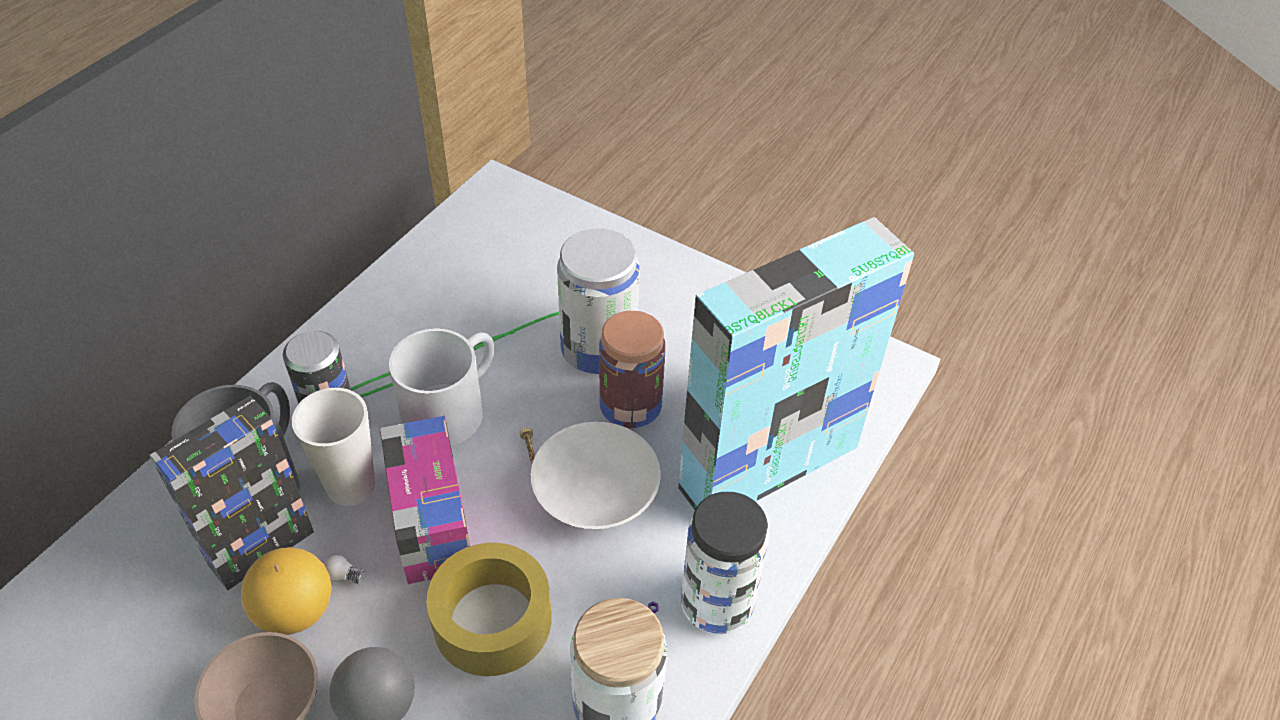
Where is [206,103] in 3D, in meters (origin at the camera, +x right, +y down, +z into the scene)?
(-0.458, -0.271, 1.166)

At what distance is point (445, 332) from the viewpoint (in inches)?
44.83

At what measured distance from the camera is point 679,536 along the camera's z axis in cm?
109.0

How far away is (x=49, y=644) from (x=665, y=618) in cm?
56.0

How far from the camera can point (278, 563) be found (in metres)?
0.98

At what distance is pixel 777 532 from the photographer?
109.6 centimetres

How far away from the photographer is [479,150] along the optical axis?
2478 millimetres

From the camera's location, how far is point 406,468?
1.04 m

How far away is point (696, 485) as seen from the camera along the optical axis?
1078 mm

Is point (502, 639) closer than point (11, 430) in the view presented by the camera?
Yes

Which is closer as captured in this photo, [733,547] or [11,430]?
[733,547]

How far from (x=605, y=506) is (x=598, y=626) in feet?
0.75

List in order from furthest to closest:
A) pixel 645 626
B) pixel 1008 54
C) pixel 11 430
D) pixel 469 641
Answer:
pixel 1008 54
pixel 11 430
pixel 469 641
pixel 645 626

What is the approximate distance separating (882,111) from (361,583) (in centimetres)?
212.8

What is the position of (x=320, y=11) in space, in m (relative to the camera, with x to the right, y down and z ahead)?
(-0.363, -0.395, 1.253)

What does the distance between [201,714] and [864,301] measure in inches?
26.03

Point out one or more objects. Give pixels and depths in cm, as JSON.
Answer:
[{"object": "bulb", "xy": [343, 570], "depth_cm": 103.5}, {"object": "box", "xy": [423, 496], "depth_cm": 101.9}]

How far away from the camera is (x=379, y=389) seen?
119.8 cm
